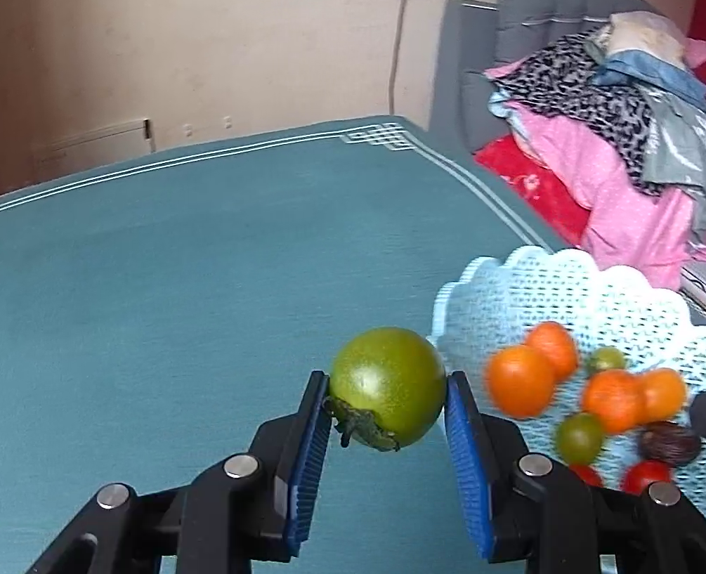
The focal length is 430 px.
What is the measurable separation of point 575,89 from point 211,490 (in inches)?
64.03

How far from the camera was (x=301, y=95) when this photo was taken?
4.702 ft

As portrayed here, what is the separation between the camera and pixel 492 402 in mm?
218

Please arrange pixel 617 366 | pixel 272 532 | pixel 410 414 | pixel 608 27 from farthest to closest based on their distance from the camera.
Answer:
pixel 608 27, pixel 617 366, pixel 410 414, pixel 272 532

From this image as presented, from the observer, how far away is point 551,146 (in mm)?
1287

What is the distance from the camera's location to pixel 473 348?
0.768 ft

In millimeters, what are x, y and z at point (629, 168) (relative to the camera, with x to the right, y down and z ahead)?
(763, -330, 991)

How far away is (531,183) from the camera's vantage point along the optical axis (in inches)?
53.82

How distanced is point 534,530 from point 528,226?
1.180ft

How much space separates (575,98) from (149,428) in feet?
4.810

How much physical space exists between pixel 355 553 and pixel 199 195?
0.332 metres

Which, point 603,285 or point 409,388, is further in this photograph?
point 603,285

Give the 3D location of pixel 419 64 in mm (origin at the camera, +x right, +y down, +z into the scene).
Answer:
(253, -891, 1562)

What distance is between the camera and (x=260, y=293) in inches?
11.69

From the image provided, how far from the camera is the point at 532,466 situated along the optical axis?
0.248ft

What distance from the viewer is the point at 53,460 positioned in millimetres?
183

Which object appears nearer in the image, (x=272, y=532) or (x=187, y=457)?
(x=272, y=532)

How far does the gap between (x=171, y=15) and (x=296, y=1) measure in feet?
1.371

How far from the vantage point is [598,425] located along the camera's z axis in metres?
0.192

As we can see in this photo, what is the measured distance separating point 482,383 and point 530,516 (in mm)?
161

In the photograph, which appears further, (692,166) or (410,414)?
(692,166)

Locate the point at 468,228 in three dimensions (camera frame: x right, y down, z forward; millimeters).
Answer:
(102, -51, 369)

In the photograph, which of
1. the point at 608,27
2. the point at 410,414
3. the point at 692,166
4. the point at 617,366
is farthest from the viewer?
the point at 608,27
